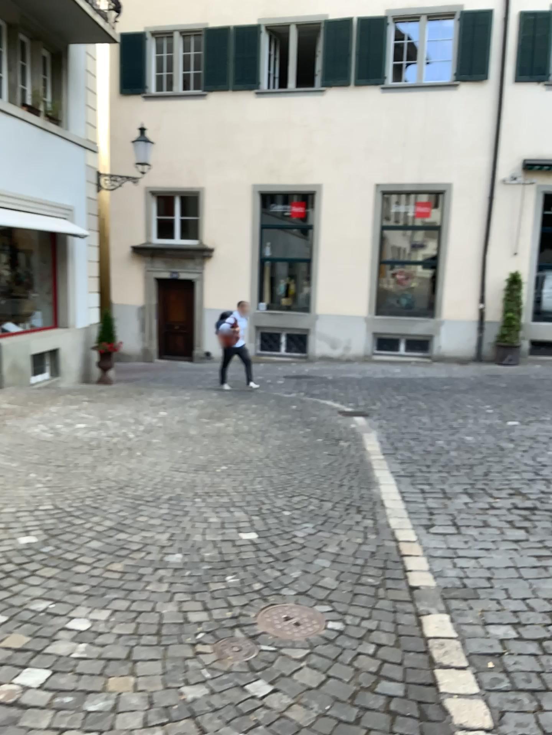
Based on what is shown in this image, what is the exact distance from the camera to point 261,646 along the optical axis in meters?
2.49

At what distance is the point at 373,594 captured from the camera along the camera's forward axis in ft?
9.78

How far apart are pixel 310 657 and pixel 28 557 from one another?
1656mm

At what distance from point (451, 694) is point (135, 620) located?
1.31 meters

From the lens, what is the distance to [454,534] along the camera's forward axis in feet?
12.4

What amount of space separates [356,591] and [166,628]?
0.95 m

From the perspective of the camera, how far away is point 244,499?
14.4ft

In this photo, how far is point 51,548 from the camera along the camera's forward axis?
3.37 m

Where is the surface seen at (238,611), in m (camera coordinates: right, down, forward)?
(-0.17, 1.10, 2.76)

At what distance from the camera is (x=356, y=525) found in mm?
3936

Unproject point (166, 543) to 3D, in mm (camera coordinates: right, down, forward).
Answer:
(-632, 1016, 3531)

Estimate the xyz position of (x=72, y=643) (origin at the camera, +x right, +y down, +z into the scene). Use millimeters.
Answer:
(-814, 1102, 2445)

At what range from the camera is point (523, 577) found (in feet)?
10.4

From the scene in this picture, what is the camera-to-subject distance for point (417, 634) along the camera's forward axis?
262 centimetres

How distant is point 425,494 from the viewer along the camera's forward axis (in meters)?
4.61
